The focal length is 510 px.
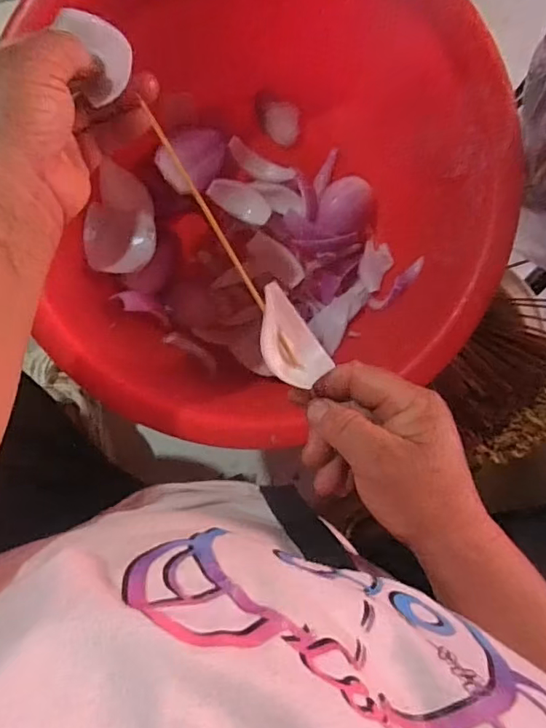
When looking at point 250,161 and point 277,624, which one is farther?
point 250,161

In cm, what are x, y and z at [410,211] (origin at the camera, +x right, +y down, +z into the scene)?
(11.6, -12.9, 43.3)

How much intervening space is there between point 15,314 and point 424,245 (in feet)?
1.029

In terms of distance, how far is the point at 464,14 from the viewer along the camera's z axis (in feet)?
1.102

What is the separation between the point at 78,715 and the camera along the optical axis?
118 millimetres

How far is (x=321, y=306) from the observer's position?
46.6 cm

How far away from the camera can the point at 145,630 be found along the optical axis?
0.443 feet

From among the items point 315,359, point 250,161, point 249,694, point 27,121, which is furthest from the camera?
point 250,161

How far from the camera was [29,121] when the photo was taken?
0.250 meters

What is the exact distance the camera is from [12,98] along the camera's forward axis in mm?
249

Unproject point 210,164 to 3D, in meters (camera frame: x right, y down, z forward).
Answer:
(-0.053, -0.171, 0.439)

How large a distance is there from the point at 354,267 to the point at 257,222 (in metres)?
0.097

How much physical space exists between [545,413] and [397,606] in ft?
1.230

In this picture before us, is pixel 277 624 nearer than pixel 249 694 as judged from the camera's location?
No

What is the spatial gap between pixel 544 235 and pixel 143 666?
41.0 cm

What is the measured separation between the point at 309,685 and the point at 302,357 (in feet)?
0.653

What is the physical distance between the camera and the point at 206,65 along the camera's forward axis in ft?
1.351

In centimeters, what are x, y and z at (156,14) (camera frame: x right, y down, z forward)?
(-8.5, -25.3, 37.1)

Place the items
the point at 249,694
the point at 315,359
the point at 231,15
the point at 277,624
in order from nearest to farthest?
the point at 249,694, the point at 277,624, the point at 315,359, the point at 231,15

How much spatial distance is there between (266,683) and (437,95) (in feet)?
1.289

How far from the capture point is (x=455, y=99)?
0.369 metres

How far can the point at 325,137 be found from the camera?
45.6cm

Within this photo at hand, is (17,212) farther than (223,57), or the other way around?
(223,57)
